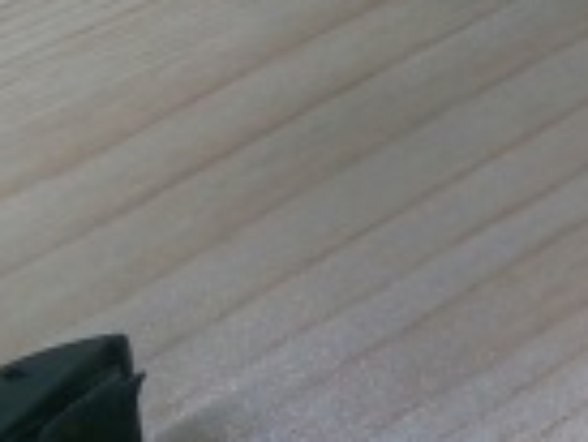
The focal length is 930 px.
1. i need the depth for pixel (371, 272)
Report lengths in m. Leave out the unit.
0.112
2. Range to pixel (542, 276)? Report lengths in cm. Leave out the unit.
10.7
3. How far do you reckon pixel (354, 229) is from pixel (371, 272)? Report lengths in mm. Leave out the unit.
7
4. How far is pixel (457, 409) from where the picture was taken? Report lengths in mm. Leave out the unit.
101
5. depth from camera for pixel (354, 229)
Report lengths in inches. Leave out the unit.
4.6
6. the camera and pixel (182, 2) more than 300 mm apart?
no
